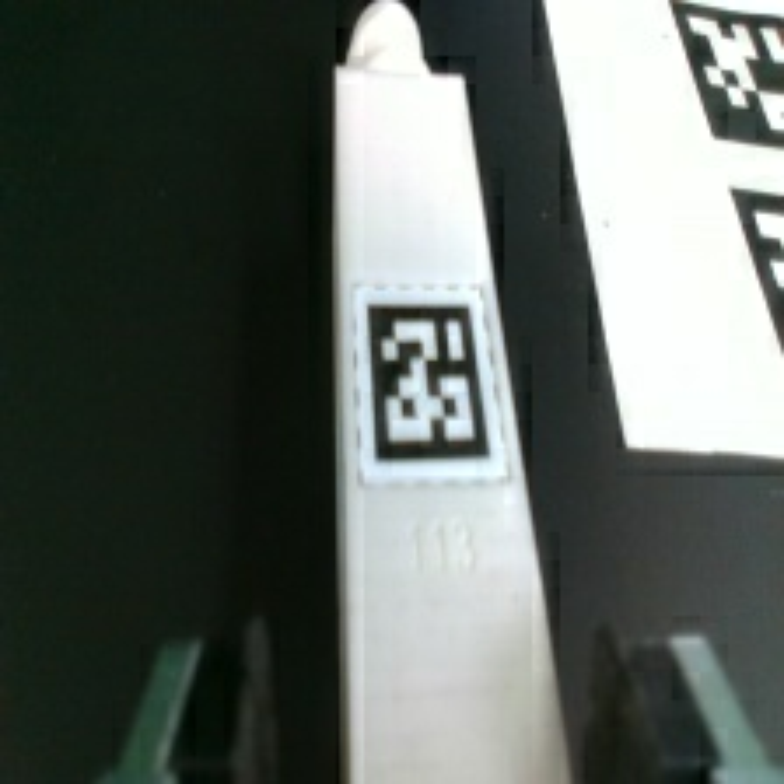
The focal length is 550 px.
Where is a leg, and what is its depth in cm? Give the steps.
Location: (439, 526)
Edges: (336, 405), (510, 388)
Size in the image = √((510 − 336)² + (405 − 388)²) = 175 px
Real size ≈ 3.0 cm
Distance = focal length × real size ÷ size in the image = 550 × 3.0 ÷ 175 = 9.4 cm
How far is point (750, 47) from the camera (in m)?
0.206
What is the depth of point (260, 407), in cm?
12.8
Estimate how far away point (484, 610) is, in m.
0.082
